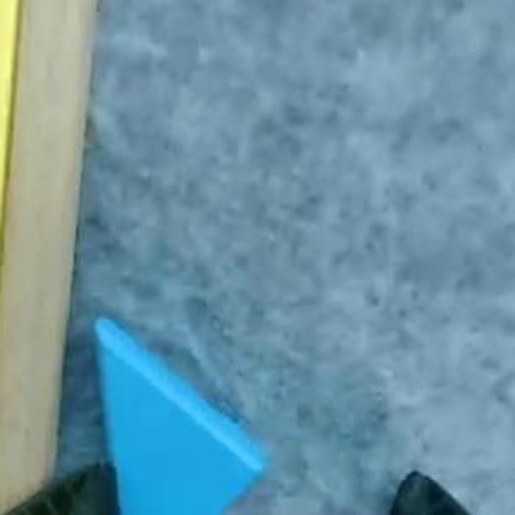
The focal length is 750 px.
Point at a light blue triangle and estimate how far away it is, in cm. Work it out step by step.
Position in the image: (184, 462)
Endpoints: (114, 465), (255, 446)
Size in the image = √((255 - 114)² + (465 - 446)²) = 142 px
Real size ≈ 2.2 cm
Distance = focal length · real size / size in the image = 750 · 2.2 / 142 = 11.6 cm
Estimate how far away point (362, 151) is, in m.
0.116
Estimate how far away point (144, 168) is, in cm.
11.9
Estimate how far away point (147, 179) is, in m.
0.119
